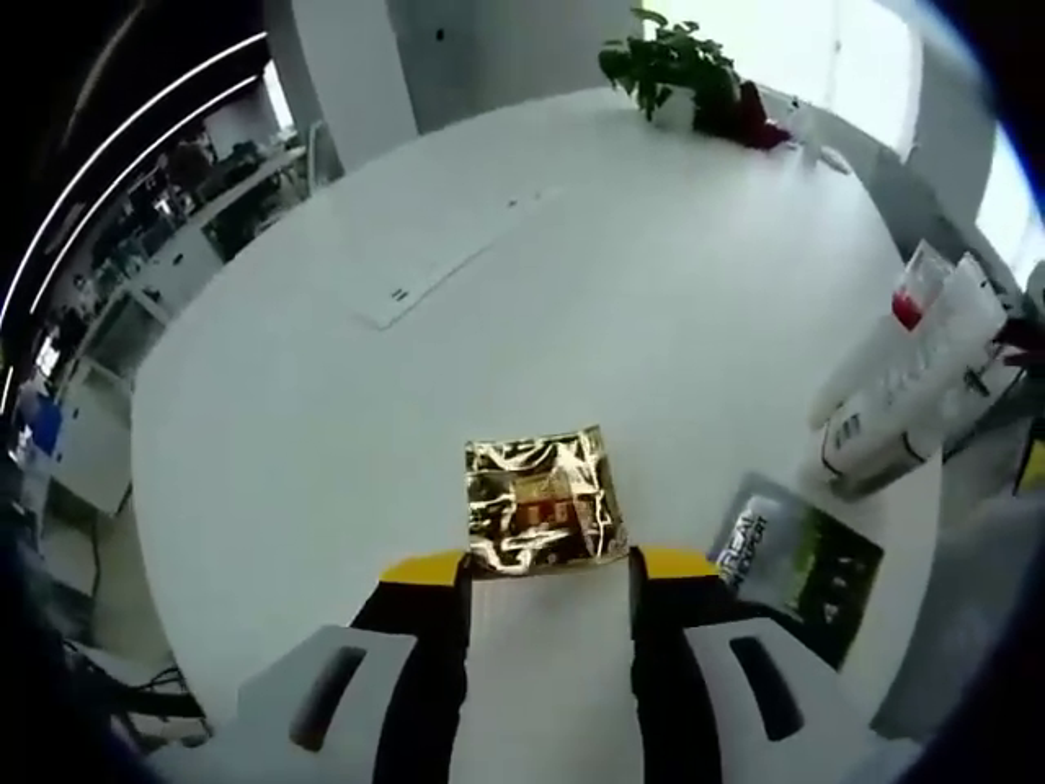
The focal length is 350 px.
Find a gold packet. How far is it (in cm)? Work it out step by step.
Location: (542, 502)
Edge pixels: (469, 512), (612, 494)
Size in pixels = sqrt((612 - 469)^2 + (512 - 494)^2) = 144 px
True size ≈ 5.9 cm
Distance = focal length * true size / size in pixels = 350 * 5.9 / 144 = 14.3 cm
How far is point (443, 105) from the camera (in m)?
2.265
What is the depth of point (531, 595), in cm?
17.5
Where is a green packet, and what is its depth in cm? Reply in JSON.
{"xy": [789, 559], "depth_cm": 15.6}
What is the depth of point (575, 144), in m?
0.546
